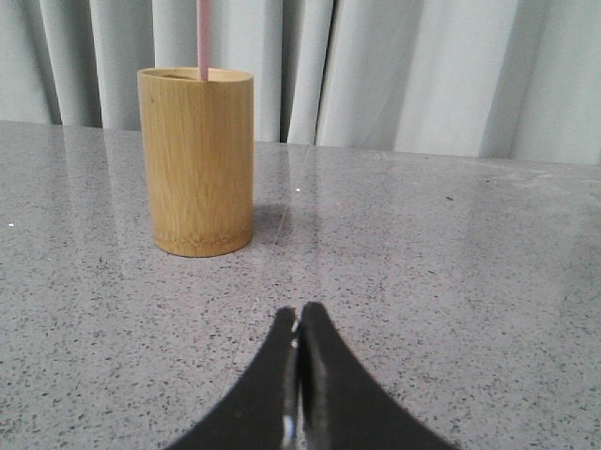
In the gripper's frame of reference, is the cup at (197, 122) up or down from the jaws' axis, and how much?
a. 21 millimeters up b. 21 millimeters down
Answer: a
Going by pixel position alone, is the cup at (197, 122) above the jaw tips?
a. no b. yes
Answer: b
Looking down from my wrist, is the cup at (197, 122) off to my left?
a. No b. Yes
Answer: b
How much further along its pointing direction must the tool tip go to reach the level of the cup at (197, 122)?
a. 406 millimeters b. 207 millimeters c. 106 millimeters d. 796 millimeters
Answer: b
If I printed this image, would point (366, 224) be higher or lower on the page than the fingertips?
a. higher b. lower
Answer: a
